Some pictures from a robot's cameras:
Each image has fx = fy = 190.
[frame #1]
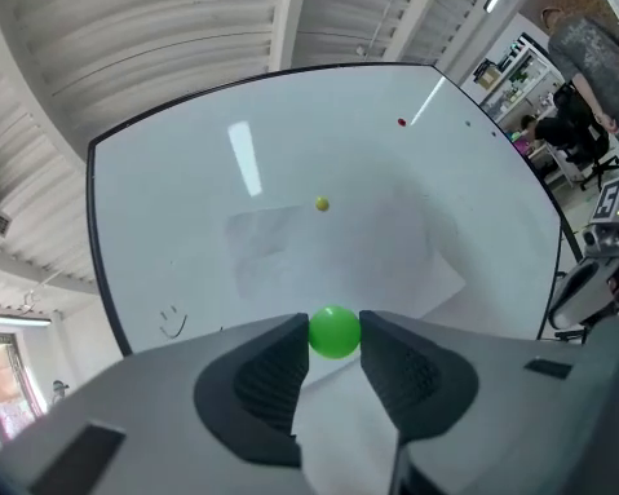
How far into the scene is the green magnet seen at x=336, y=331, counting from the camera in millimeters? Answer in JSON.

{"value_mm": 109}

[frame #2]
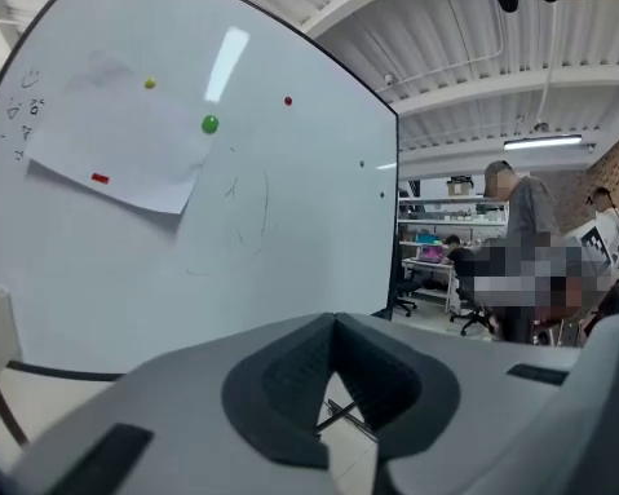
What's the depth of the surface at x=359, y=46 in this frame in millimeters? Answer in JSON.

{"value_mm": 1331}

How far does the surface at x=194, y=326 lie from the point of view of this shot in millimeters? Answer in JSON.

{"value_mm": 374}

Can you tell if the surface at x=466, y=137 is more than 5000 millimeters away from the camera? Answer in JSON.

{"value": false}

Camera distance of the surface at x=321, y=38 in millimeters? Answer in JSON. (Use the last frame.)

{"value_mm": 1298}

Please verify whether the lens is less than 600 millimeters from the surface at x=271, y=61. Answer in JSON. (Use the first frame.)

{"value": false}

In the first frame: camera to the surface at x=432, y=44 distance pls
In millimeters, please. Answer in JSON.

{"value_mm": 1861}

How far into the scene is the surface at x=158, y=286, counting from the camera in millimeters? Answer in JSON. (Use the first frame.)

{"value_mm": 229}

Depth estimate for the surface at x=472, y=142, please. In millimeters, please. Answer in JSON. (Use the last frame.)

{"value_mm": 2971}

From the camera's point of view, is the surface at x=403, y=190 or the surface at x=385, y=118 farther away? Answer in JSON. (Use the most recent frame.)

{"value": "surface at x=403, y=190"}

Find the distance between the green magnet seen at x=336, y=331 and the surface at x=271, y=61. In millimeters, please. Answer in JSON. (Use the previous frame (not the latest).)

{"value_mm": 2069}

